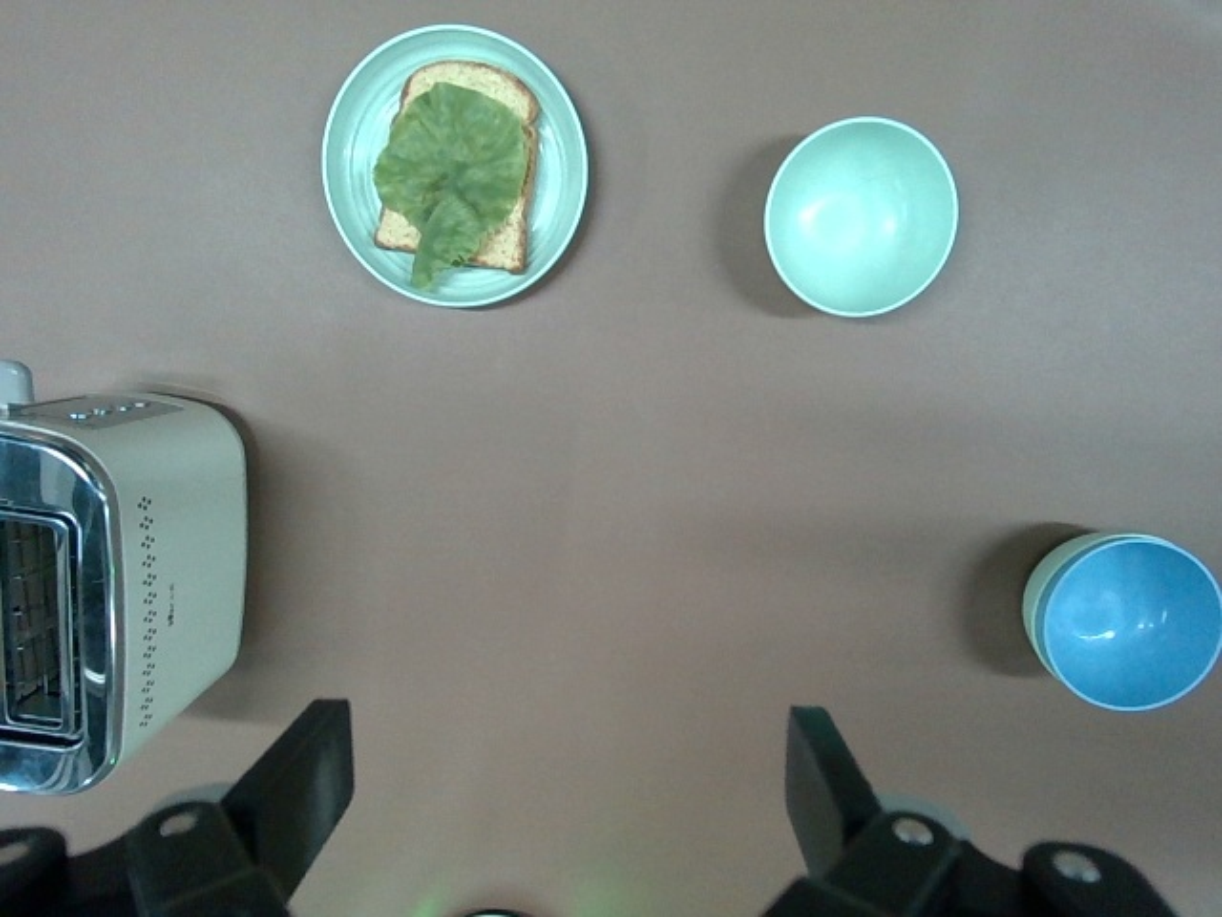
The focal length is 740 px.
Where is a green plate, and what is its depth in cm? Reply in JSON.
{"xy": [367, 104], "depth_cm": 55.3}
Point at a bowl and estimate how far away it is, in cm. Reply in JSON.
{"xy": [863, 199], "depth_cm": 55.8}
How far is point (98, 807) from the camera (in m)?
0.696
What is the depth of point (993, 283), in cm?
57.6
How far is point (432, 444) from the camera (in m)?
0.616
